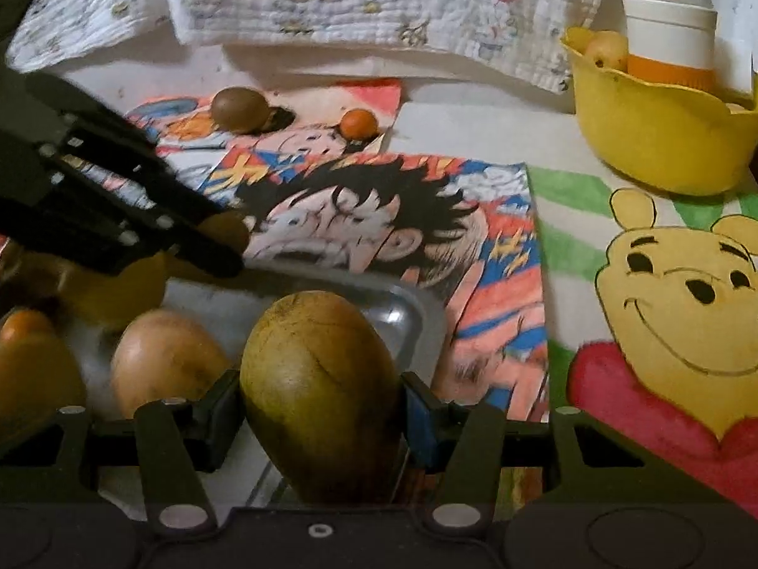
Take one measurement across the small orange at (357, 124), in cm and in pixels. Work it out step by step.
Real size ≈ 3.6 cm
Endpoints: (339, 124), (378, 124)
Apparent size = 378 − 339 = 39 px
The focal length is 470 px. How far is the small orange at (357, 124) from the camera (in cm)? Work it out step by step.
Depth = focal length × real size / apparent size = 470 × 3.6 / 39 = 43.4 cm
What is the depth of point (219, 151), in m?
0.448
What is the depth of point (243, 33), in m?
0.452
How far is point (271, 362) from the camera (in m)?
0.125
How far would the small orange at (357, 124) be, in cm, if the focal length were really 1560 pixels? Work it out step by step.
Depth = focal length × real size / apparent size = 1560 × 3.6 / 39 = 144.0 cm
